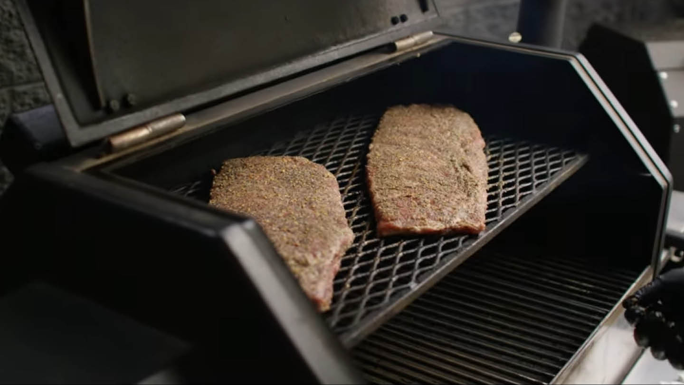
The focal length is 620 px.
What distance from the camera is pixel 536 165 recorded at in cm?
119

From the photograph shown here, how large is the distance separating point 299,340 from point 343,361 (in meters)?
0.07

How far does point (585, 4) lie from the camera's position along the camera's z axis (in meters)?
2.81

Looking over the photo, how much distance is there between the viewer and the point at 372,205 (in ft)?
3.47

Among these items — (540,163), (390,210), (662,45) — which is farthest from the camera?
(662,45)

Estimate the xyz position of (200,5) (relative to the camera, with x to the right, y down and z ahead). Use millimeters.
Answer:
(-231, -304, 1013)

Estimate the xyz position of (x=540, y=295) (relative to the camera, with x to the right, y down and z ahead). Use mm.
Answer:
(410, 214, 1285)

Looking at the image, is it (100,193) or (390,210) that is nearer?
(100,193)

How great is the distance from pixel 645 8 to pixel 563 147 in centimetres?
209

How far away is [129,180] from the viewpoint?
81cm

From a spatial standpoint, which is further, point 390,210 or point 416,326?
point 416,326

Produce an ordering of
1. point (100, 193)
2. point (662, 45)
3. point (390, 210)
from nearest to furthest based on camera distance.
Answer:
point (100, 193) < point (390, 210) < point (662, 45)

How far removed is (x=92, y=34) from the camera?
0.87 m

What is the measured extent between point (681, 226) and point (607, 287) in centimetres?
24

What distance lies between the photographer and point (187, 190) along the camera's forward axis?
1.08 m

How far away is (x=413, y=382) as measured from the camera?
3.53 feet

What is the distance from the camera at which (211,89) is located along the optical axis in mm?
1006

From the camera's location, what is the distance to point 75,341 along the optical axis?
2.61 feet

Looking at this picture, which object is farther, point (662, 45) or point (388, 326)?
point (662, 45)

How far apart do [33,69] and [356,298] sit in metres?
1.22

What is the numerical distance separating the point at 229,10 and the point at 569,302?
33.8 inches

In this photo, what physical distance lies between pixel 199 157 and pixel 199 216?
18.0 inches

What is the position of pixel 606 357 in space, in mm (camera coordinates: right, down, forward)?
(443, 276, 1040)
